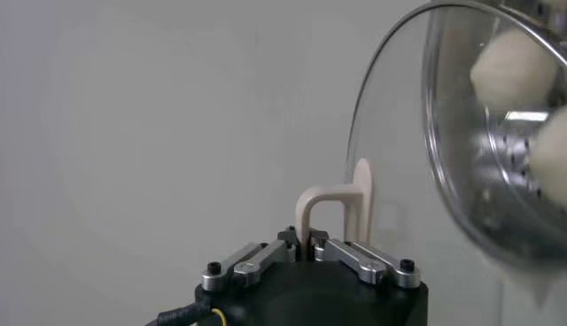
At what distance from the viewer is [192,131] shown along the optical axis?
0.58m

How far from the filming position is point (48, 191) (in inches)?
25.28

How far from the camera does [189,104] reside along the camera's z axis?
0.57 m

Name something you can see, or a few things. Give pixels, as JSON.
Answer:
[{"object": "cover", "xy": [399, 133]}]

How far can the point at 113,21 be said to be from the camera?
22.21 inches

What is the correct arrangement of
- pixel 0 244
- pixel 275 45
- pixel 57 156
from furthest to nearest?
pixel 0 244 → pixel 57 156 → pixel 275 45

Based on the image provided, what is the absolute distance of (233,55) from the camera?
542 mm

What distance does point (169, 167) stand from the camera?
0.59m

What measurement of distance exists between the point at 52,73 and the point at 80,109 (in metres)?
0.09

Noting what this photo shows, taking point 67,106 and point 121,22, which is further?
point 67,106

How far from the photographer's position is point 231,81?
1.804 feet

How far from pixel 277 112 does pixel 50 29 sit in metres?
0.50

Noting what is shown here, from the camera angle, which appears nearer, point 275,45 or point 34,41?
point 275,45

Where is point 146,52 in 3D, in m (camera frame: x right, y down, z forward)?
(-0.274, -0.221, 0.565)

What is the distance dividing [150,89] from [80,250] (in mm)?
404

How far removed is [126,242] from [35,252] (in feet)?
0.78

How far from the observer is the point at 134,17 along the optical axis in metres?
0.56

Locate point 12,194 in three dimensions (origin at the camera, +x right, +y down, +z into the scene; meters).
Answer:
(-0.625, 0.065, 0.658)
